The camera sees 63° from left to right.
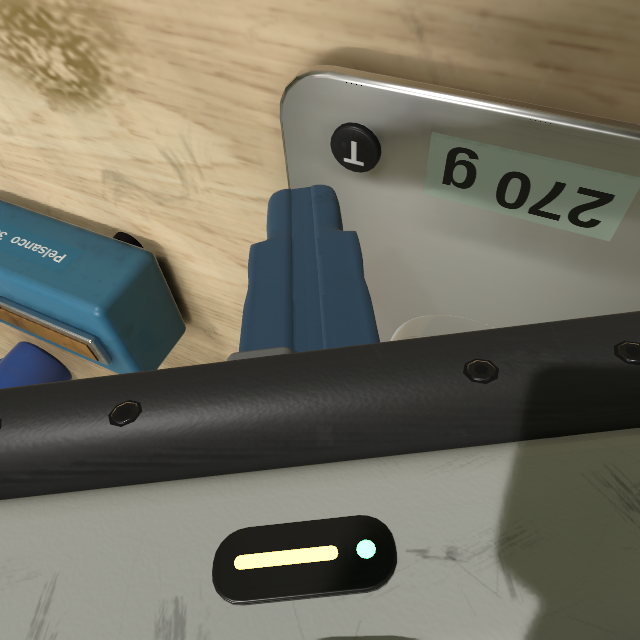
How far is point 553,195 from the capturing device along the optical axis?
157mm

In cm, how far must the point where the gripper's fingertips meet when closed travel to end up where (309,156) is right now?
3.9

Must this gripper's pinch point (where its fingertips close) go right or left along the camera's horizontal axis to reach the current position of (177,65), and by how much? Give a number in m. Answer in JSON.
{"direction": "left", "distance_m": 0.052}

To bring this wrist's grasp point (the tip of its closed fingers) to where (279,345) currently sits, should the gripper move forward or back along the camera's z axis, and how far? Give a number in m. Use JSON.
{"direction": "back", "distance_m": 0.061}

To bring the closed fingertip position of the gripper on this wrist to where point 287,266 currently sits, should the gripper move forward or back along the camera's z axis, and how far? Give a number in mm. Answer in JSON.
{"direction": "back", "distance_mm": 40}

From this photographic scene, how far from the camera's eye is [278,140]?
0.213 m

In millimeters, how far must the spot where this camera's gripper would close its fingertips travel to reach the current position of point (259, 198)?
92

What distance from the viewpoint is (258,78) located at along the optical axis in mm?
195

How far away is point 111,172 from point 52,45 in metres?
0.068

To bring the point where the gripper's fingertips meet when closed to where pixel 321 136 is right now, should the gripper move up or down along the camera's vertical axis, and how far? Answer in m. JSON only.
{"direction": "up", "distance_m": 0.031}

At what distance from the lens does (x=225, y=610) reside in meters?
0.051

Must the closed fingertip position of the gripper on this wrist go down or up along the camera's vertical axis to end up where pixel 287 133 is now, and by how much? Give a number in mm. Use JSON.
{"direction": "up", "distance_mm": 34}

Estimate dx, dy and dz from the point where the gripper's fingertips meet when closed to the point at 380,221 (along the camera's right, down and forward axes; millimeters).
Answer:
(27, -5, 37)

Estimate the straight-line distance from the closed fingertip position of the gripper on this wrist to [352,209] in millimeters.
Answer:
43

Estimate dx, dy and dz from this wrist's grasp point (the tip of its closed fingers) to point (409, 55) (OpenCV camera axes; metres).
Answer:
(0.033, -0.051, 0.002)

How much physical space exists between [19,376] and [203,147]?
49.9 cm

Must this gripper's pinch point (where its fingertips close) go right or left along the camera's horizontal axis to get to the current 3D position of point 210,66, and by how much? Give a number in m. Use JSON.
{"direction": "left", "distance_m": 0.038}

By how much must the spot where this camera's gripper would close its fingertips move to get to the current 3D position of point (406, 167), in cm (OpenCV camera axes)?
(3.3, -1.9, 1.3)

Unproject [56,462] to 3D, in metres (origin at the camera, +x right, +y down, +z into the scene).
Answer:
(-0.035, 0.019, 0.069)

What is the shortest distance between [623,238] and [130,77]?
0.202m
